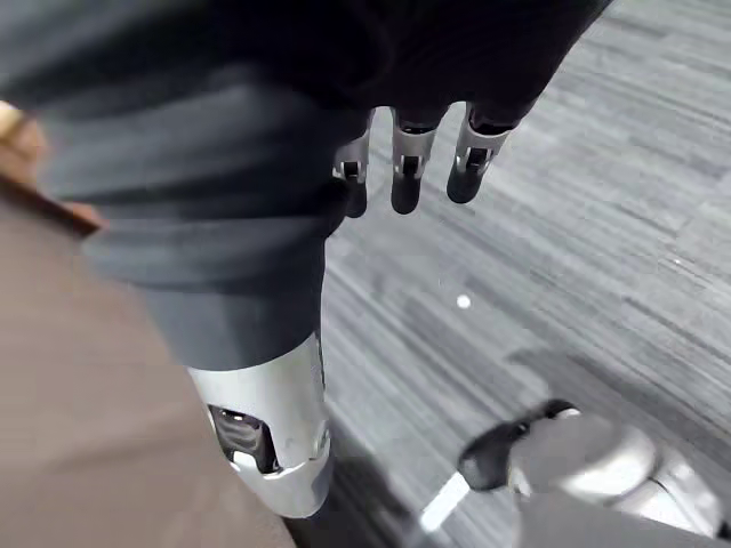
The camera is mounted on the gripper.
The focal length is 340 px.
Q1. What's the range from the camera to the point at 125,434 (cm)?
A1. 44.5 cm

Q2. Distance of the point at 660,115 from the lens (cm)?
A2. 64.3 cm

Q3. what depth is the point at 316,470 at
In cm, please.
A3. 11.9 cm

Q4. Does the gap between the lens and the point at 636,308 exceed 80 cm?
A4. no

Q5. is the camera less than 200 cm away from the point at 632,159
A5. yes

